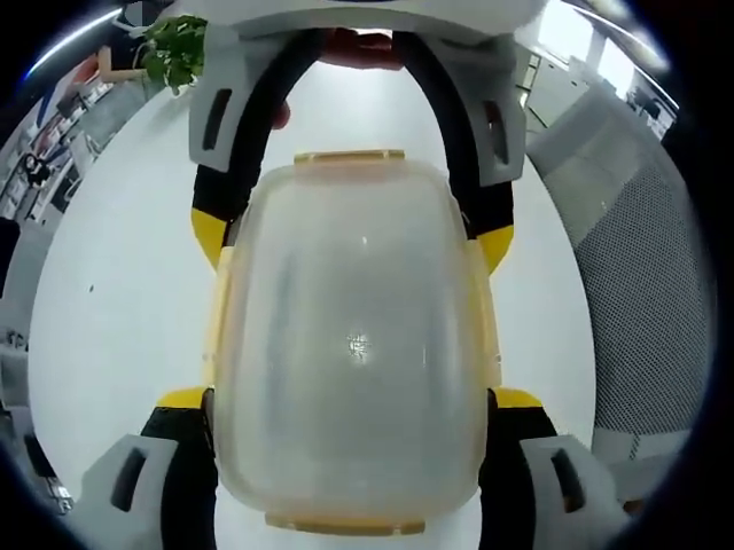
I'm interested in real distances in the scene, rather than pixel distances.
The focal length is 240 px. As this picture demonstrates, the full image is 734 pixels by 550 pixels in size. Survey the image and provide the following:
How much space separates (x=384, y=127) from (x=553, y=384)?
30.5 cm

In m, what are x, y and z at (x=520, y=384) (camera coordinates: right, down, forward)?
(0.114, 0.077, 0.133)

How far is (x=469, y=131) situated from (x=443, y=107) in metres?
0.014

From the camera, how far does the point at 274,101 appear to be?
0.246 ft

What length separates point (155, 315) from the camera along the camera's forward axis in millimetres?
163

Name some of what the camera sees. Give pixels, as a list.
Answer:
- clear plastic container [350, 287]
- small green plant [178, 48]
- white table [115, 287]

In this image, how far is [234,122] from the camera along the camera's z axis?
7.0 centimetres

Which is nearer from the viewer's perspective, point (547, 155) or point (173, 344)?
point (173, 344)

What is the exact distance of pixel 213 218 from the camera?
10.2 centimetres

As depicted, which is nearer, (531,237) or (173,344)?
(173,344)

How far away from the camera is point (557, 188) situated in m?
0.215

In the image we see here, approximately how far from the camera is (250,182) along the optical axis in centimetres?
9.9

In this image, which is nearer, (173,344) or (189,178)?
(173,344)

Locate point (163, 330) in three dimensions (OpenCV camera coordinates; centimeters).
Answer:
(-17.3, 4.7, 15.8)

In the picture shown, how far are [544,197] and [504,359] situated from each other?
18.7cm

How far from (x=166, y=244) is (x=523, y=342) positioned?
1.102ft

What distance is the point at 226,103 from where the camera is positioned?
0.217 ft

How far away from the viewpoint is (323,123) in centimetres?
25.2
